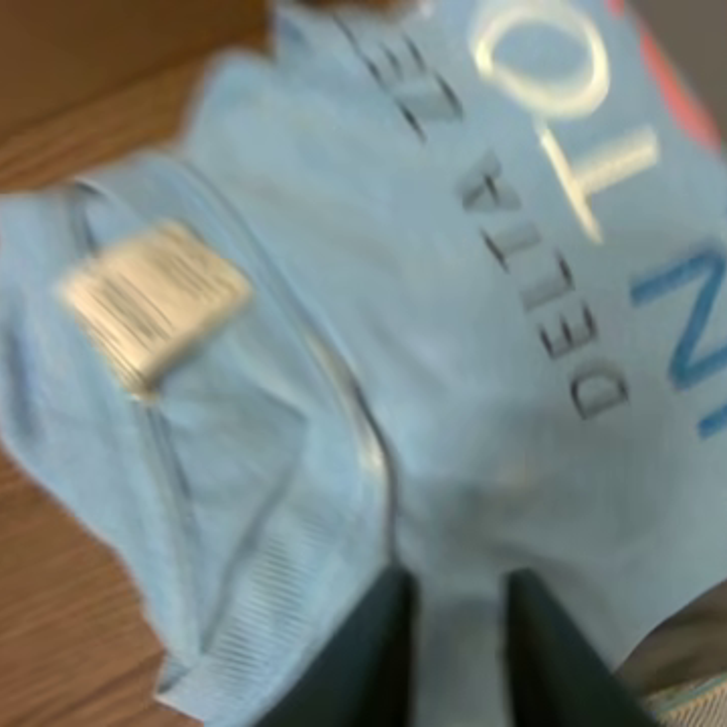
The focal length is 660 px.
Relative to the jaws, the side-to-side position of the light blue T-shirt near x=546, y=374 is 2 centimeters to the right.
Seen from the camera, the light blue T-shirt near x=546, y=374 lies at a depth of 17 centimeters.
